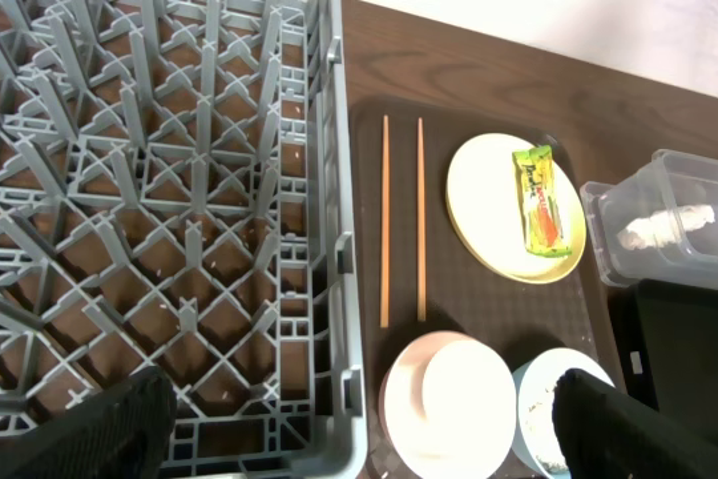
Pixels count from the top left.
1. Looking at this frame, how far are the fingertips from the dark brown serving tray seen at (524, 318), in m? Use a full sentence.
The gap from the gripper tips to the dark brown serving tray seen at (524, 318) is around 0.407 m.
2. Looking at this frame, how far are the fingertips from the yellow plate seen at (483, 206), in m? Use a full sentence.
The gap from the gripper tips to the yellow plate seen at (483, 206) is around 0.425 m.
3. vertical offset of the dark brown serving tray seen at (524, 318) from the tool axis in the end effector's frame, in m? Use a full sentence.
The gripper's vertical error to the dark brown serving tray seen at (524, 318), expressed in its own frame, is 0.204 m down.
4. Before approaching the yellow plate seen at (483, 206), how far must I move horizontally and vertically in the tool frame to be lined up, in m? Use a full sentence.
Aligning the claw with the yellow plate seen at (483, 206) in the tool frame takes 0.141 m right and 0.110 m down.
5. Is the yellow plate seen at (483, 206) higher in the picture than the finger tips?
Yes.
